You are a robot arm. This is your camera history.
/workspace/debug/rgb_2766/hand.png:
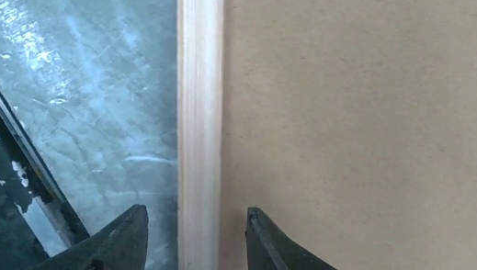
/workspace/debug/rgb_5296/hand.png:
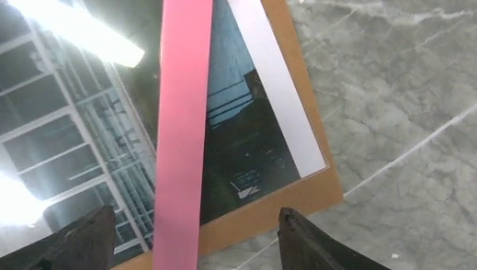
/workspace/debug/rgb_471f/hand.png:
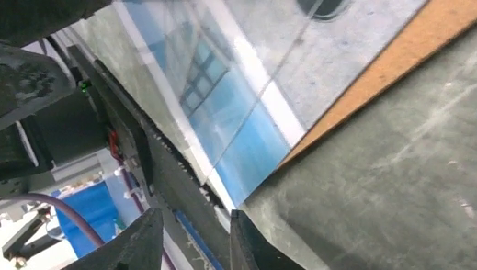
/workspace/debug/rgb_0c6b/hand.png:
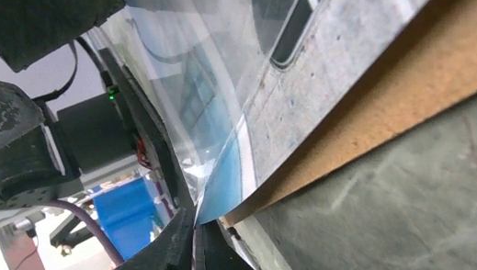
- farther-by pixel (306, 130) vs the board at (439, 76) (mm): 25
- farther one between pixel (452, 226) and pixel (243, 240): pixel (243, 240)
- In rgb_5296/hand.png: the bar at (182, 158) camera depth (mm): 166
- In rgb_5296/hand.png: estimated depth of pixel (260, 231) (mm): 206
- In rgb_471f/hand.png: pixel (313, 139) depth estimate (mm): 102
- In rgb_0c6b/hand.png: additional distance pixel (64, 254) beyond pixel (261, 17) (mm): 1191
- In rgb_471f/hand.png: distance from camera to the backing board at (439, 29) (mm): 64
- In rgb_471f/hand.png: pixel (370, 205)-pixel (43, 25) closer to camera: pixel (370, 205)
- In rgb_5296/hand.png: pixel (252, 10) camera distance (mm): 195
